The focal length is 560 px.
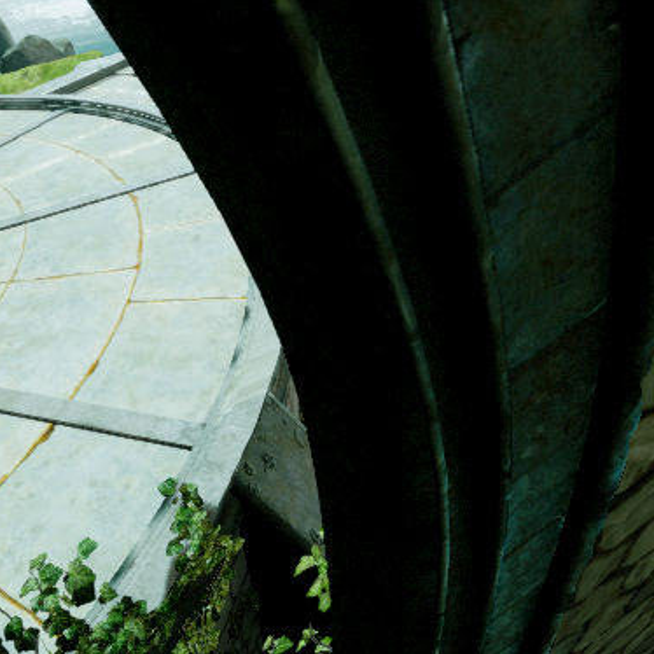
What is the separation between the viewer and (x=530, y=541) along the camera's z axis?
146 centimetres

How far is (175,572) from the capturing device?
326cm

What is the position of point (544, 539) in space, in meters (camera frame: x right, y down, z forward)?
(0.53, 0.52, 1.52)

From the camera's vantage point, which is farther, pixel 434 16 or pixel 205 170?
pixel 205 170

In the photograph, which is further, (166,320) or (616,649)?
(166,320)

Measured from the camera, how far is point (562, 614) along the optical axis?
6.00ft

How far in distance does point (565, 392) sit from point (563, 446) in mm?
200

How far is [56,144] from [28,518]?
291 inches

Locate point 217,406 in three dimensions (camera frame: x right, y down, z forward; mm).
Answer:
(-893, 613, 4403)

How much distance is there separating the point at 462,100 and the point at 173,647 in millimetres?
3564

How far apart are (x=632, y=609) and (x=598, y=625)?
253 mm

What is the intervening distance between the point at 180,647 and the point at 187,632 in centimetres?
10

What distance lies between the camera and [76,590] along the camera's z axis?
306cm

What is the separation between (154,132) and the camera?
362 inches

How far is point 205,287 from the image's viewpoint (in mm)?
5689

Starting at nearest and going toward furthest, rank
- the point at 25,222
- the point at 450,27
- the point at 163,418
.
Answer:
the point at 450,27
the point at 163,418
the point at 25,222

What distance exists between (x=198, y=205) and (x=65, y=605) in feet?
16.4

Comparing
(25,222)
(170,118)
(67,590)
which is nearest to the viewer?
(170,118)

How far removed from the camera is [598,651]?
8.39 ft

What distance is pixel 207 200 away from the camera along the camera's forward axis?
7181 mm

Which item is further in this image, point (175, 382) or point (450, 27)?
point (175, 382)

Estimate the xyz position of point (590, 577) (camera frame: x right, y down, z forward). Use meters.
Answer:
(0.72, 0.69, 1.72)

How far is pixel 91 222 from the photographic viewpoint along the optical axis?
6816 mm
